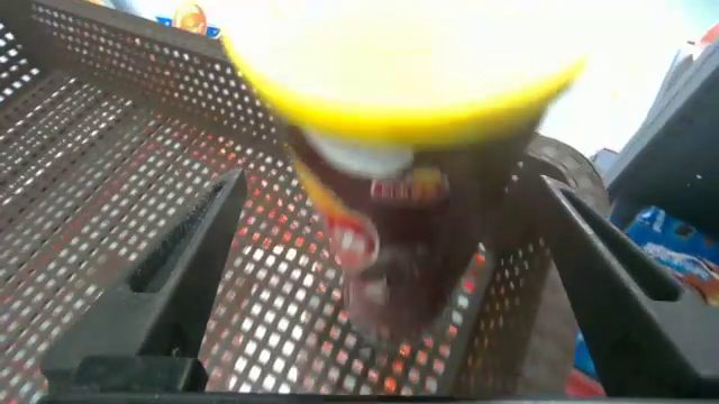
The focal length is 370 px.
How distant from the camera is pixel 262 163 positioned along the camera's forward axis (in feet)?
1.08

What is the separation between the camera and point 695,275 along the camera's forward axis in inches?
16.72

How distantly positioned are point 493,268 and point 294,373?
15.6cm

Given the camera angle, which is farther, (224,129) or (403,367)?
(224,129)

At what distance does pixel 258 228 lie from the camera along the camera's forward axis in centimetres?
29.9

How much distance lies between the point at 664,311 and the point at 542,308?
0.327ft

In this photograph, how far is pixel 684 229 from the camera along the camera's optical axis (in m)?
0.44

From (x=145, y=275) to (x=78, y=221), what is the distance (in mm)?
289

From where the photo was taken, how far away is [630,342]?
0.08 m

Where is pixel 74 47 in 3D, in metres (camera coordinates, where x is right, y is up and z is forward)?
(-0.285, 0.164, 0.364)

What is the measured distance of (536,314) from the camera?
0.562 ft

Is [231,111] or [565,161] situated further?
[231,111]

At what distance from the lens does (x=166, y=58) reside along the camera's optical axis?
314 millimetres

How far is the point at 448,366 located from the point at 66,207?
335 millimetres

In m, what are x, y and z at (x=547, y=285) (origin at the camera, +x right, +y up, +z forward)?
(0.090, -0.036, 0.176)

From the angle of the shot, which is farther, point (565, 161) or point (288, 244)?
point (288, 244)

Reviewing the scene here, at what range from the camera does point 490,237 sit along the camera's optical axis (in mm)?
265
